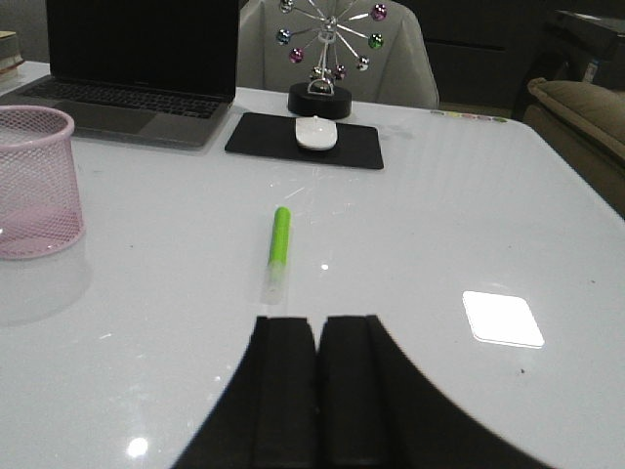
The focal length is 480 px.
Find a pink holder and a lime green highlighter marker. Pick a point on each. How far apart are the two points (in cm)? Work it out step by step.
Pink holder: pixel (40, 202), depth ≈ 37.8 cm
Lime green highlighter marker: pixel (276, 266), depth ≈ 41.0 cm
Offset in the image plane ≈ 18.9 cm
Depth offset = 41.0 - 37.8 = 3.2 cm
Straight-line distance = √(offset in the image plane² + depth offset²) = √(18.9² + 3.2²) = 19.2 cm
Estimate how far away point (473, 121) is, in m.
0.838
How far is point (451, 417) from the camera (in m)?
0.079
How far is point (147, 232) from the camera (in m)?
0.445
